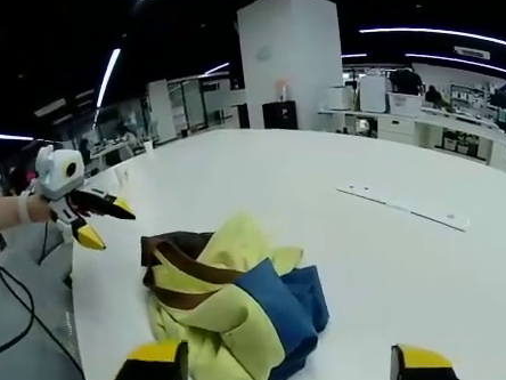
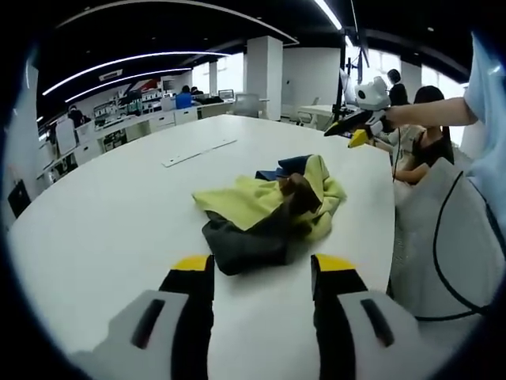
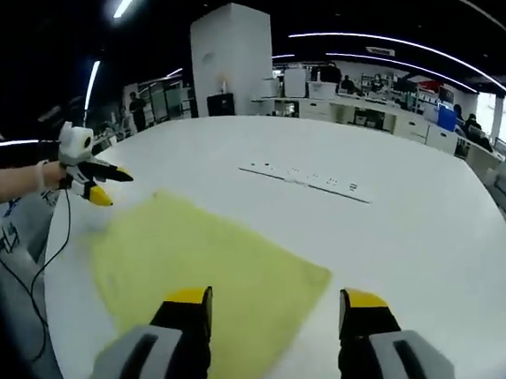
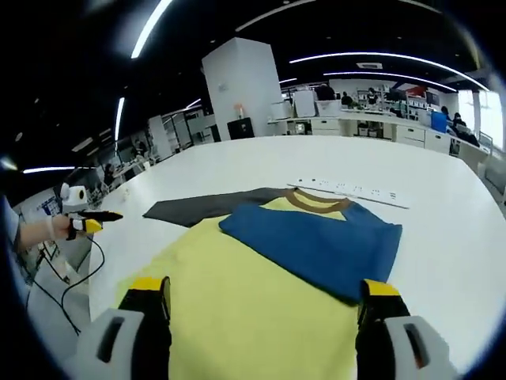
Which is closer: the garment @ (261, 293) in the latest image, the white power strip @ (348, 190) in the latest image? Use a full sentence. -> Out of the garment @ (261, 293) in the latest image and the white power strip @ (348, 190) in the latest image, closest to the camera is the garment.
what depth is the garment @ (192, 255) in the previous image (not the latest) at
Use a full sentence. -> In camera coordinates, the garment @ (192, 255) in the previous image (not the latest) has a depth of 0.213 m.
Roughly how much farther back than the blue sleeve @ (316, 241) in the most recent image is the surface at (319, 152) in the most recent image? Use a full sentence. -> The surface at (319, 152) in the most recent image is more remote from the camera than the blue sleeve @ (316, 241) in the most recent image by 0.352 m.
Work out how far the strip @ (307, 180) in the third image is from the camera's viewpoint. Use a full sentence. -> Along the camera's viewing axis, the strip @ (307, 180) in the third image is 0.353 m out.
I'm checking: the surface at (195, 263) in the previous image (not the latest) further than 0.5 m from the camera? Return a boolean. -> false
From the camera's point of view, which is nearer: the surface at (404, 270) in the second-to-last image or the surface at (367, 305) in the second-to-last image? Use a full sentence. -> Of the surface at (367, 305) in the second-to-last image and the surface at (404, 270) in the second-to-last image, the one nearer the lens is the surface at (367, 305) in the second-to-last image.
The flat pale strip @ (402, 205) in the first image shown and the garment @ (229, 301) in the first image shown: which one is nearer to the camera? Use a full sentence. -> Between the garment @ (229, 301) in the first image shown and the flat pale strip @ (402, 205) in the first image shown, the nearer to the camera turns out to be the garment.
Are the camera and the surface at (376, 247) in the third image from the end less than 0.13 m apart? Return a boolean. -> false
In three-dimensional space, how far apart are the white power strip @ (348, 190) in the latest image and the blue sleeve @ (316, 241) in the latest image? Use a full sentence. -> The blue sleeve @ (316, 241) in the latest image lies at a distance from the white power strip @ (348, 190) in the latest image of about 0.176 m.
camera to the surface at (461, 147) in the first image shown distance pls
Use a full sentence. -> The z-distance from the camera to the surface at (461, 147) in the first image shown is 3.141 m.
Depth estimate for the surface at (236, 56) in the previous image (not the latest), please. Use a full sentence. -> The estimated depth of the surface at (236, 56) in the previous image (not the latest) from the camera is 2.299 m.
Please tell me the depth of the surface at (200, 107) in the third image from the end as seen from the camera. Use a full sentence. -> The distance between the lens and the surface at (200, 107) in the third image from the end is 2.436 m.
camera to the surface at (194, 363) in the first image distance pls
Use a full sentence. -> The estimated depth of the surface at (194, 363) in the first image from the camera is 0.174 m.
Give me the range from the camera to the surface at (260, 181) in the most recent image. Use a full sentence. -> The photo places the surface at (260, 181) in the most recent image at a depth of 0.458 m.
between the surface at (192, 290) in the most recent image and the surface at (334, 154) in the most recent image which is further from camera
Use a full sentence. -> Looking at the surface at (192, 290) in the most recent image and the surface at (334, 154) in the most recent image, the one further back is the surface at (334, 154) in the most recent image.
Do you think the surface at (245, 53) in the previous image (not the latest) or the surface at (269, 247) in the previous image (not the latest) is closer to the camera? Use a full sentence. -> For the surface at (245, 53) in the previous image (not the latest) versus the surface at (269, 247) in the previous image (not the latest), closer to the camera is the surface at (269, 247) in the previous image (not the latest).
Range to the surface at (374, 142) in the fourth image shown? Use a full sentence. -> The distance between the lens and the surface at (374, 142) in the fourth image shown is 0.601 m.
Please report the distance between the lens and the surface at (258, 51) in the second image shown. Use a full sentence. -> The surface at (258, 51) in the second image shown appears at a camera distance of 3.510 m.
